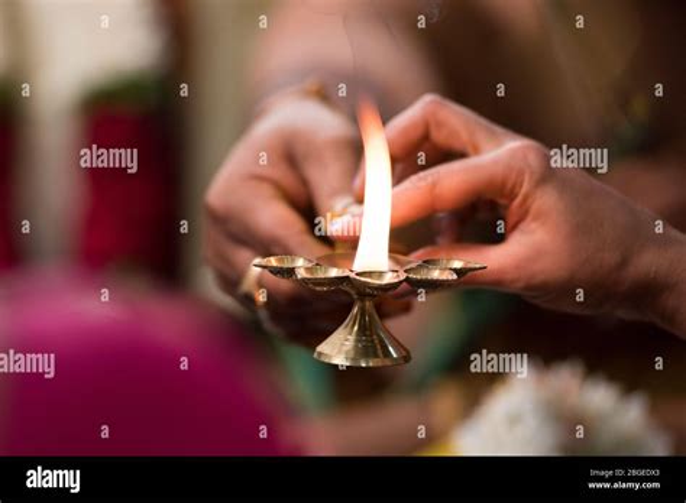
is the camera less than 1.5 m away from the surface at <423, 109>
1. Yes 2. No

1

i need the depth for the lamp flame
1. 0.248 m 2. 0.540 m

2

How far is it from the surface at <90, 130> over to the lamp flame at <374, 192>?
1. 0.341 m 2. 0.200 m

2

